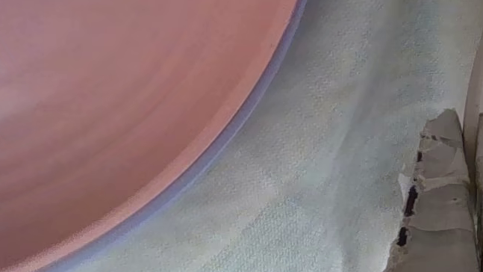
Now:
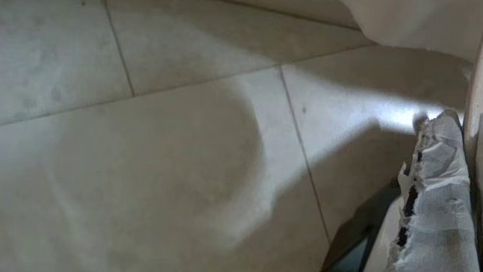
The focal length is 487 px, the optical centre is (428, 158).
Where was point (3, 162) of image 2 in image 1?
out of view
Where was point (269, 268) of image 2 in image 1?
out of view
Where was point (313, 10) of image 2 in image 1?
hidden
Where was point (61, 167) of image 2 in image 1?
out of view
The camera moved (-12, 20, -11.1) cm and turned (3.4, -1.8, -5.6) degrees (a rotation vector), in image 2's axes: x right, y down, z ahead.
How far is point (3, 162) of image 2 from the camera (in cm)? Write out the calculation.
Same point in image 1: out of view, so can't triangulate
Depth by eye ≈ 57.7 cm
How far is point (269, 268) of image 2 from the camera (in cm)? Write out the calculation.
Same point in image 1: out of view, so can't triangulate
Depth by eye ≈ 68.7 cm
